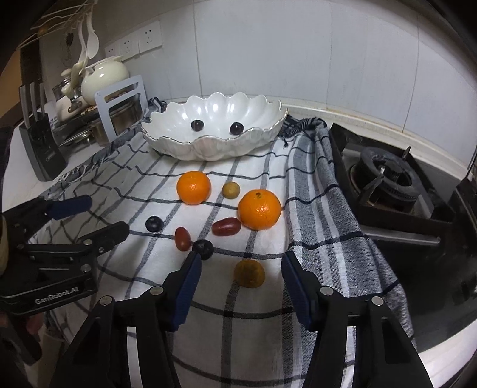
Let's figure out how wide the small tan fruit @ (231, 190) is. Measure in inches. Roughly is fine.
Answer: 1 in
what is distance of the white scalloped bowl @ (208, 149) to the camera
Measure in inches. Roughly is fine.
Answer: 10 in
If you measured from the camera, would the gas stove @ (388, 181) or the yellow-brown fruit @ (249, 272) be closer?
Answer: the yellow-brown fruit
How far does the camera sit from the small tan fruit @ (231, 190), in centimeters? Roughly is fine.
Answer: 23 cm
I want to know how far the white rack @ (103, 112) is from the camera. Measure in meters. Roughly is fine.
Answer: 0.31 m
